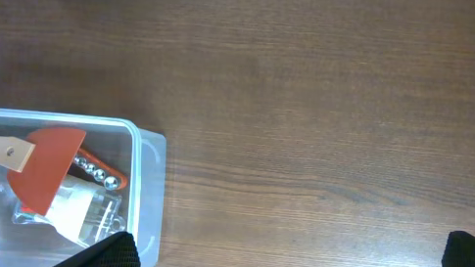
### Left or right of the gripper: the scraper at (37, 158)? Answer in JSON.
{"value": "left"}

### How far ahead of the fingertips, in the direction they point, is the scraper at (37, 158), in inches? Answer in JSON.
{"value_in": 9.3}

